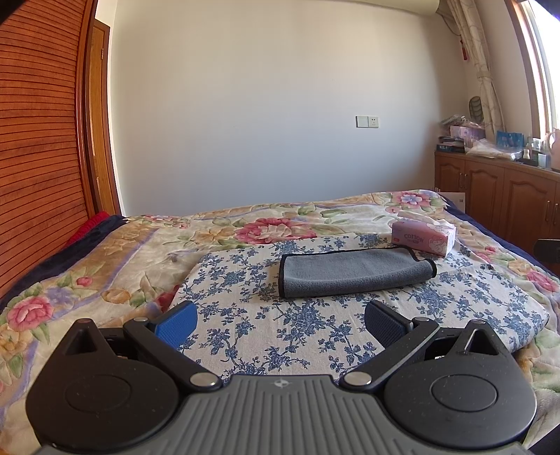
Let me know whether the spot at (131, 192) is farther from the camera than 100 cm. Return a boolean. True
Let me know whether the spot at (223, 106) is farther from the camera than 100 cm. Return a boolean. True
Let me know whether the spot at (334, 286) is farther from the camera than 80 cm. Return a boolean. False
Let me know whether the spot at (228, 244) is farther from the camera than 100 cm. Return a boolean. False
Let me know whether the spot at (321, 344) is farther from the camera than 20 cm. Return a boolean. True
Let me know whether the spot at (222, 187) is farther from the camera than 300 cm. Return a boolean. False
